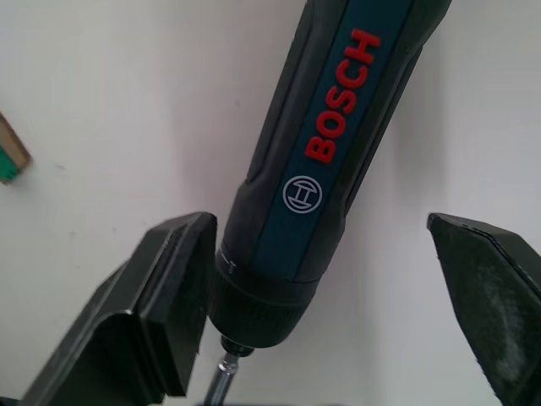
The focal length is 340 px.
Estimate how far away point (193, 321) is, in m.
0.07
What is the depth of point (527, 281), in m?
0.06
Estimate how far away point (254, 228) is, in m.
0.10
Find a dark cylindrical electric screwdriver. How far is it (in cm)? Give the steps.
Pixel: (333, 144)
Endpoints: (259, 138), (360, 185)
Span in pixels = √((360 − 259)² + (185 − 138)²) = 111 px
Real span ≈ 3.3 cm
Distance from the camera = focal length × real span / span in pixels = 340 × 3.3 / 111 = 10.1 cm
